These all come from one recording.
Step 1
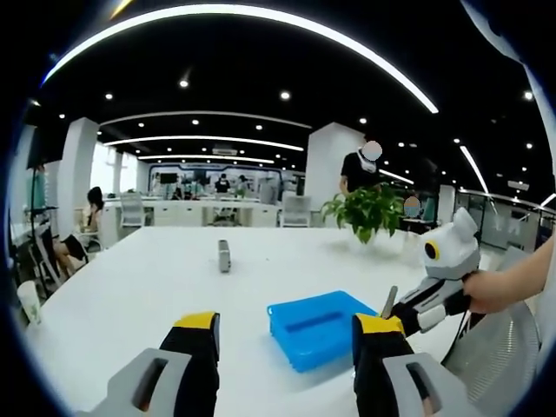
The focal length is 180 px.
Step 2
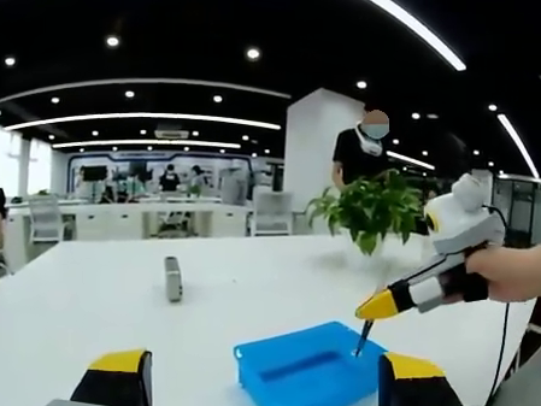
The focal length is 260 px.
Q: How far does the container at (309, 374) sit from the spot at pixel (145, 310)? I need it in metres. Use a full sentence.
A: Going straight from the spot at pixel (145, 310) to the container at (309, 374) covers 0.3 metres.
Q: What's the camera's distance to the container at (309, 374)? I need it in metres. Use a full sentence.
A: The container at (309, 374) is at a depth of 0.3 metres.
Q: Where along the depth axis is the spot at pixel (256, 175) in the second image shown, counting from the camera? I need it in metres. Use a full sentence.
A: Along the camera's viewing axis, the spot at pixel (256, 175) in the second image shown is 5.4 metres out.
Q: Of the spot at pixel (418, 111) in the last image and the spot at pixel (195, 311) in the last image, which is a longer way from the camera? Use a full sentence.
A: Of the spot at pixel (418, 111) in the last image and the spot at pixel (195, 311) in the last image, the more remote from the camera is the spot at pixel (418, 111) in the last image.
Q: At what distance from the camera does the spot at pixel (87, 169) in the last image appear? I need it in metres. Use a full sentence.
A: The z-distance from the camera to the spot at pixel (87, 169) in the last image is 4.4 metres.
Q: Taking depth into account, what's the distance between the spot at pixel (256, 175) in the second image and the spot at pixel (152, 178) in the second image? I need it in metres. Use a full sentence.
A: From the spot at pixel (256, 175) in the second image to the spot at pixel (152, 178) in the second image it is 2.3 metres.
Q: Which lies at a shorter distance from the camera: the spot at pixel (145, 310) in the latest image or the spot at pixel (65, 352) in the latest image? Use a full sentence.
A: Between the spot at pixel (145, 310) in the latest image and the spot at pixel (65, 352) in the latest image, the lens is nearest to the spot at pixel (65, 352) in the latest image.
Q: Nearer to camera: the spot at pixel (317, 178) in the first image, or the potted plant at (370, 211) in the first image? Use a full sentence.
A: Comparing the spot at pixel (317, 178) in the first image and the potted plant at (370, 211) in the first image, the smaller distance from the camera belongs to the potted plant at (370, 211) in the first image.
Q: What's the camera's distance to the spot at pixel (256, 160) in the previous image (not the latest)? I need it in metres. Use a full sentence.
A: The distance between the lens and the spot at pixel (256, 160) in the previous image (not the latest) is 5.3 metres.
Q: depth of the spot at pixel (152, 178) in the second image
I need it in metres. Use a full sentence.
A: The spot at pixel (152, 178) in the second image appears at a camera distance of 5.3 metres.
